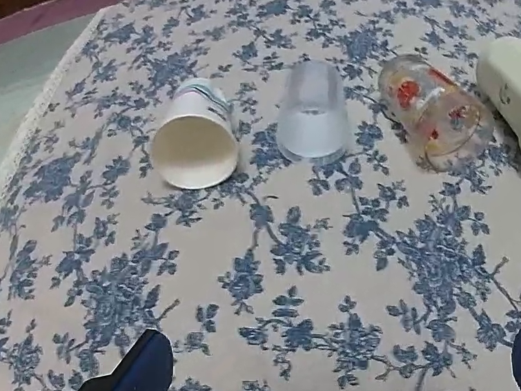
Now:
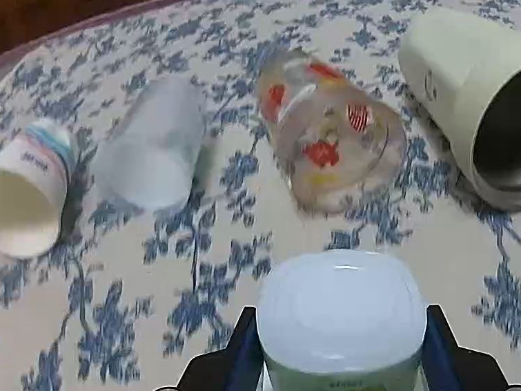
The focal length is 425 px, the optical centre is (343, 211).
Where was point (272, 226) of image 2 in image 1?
[403, 175]
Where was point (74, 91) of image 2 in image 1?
[180, 52]
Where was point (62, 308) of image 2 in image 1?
[248, 226]
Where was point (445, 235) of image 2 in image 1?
[511, 191]
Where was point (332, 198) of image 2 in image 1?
[439, 161]
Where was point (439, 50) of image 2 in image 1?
[513, 72]
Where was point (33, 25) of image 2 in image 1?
out of view
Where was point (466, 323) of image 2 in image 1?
out of view
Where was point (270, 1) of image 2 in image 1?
out of view
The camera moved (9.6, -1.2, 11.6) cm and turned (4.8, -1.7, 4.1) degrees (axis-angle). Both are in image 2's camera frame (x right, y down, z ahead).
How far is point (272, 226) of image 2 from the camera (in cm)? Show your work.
Same point in image 1: (403, 175)
Lens distortion: small
Without the rotation = (403, 175) rotated by (-4.8, 1.7, -4.1) degrees = (414, 206)
Parallax in x = 414 - 272 = 142 px
Pixels from centre = 414 - 343 = 71 px
Depth = (focal length · move right - pixels from centre · move ahead) / parallax = (425 · 9.6 - 71 · 11.6) / 142 = (4080 - 823.6) / 142 = 3256.4 / 142 = 22.9 cm
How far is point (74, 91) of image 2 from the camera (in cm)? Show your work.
Same point in image 1: (180, 52)
Lens distortion: too large to triangulate
Estimated depth ≈ 39.1 cm
